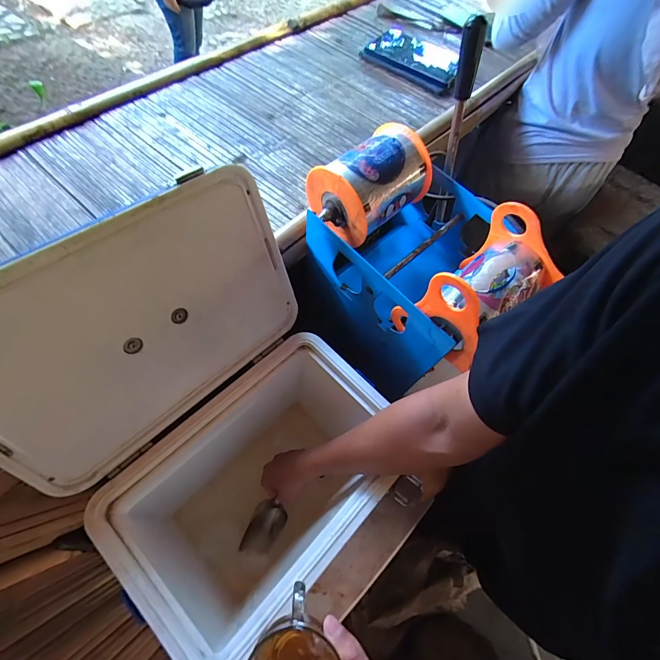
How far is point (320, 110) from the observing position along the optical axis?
0.70 m

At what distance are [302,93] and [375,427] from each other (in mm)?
680

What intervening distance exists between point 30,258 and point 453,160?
526mm

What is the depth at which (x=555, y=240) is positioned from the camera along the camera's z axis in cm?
107.3

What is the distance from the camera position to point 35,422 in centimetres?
34.7

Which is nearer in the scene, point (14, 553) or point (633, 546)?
point (633, 546)

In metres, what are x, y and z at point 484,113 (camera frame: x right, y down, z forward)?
(0.331, -0.465, 0.755)

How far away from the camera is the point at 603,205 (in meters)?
1.01

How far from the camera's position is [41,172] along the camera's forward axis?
570 millimetres

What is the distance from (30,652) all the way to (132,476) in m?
0.28

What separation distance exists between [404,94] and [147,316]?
2.311 feet

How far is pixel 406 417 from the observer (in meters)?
0.39

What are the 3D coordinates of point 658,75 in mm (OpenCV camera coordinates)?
(596, -462, 638)

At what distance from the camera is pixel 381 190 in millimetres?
459

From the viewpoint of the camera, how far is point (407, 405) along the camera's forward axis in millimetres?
394

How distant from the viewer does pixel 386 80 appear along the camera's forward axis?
760mm

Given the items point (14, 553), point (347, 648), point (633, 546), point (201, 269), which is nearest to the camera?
point (633, 546)

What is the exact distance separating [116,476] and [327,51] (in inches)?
37.00

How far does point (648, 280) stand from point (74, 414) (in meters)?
0.49

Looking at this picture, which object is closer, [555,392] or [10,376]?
[555,392]

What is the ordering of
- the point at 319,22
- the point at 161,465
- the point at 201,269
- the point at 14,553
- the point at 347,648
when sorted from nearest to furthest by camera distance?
1. the point at 347,648
2. the point at 201,269
3. the point at 161,465
4. the point at 14,553
5. the point at 319,22

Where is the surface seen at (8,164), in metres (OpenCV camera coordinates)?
(-0.525, -0.270, 0.573)

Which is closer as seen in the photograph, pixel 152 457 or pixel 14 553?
pixel 152 457
